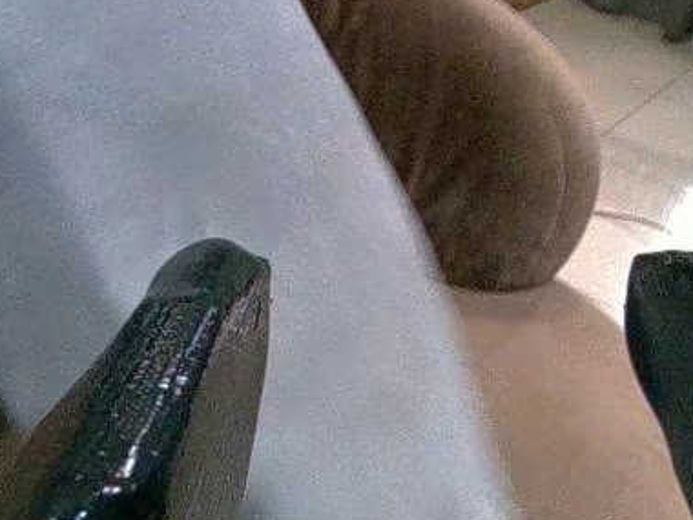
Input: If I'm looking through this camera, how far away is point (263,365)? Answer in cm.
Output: 10.6 cm
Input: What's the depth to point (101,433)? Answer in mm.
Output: 65 mm
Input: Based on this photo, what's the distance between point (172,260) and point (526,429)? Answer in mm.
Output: 502 mm
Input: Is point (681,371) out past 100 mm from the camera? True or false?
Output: false
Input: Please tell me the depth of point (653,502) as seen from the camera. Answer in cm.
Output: 53.0 cm
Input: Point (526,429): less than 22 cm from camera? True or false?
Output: false
